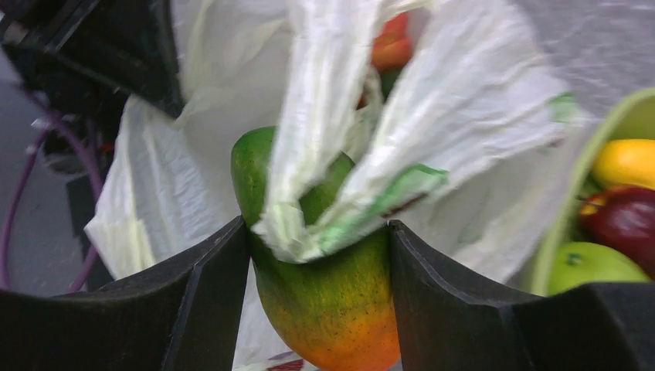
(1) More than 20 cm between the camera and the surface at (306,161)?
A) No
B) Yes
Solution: A) No
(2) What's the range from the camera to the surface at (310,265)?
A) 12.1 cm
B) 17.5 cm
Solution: A) 12.1 cm
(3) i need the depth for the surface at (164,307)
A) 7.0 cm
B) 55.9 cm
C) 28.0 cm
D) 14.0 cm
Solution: A) 7.0 cm
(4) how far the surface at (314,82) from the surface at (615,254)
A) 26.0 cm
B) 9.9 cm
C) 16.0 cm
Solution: A) 26.0 cm
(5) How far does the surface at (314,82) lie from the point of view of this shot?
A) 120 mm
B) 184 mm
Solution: A) 120 mm
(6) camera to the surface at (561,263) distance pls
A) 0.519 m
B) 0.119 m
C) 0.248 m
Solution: C) 0.248 m
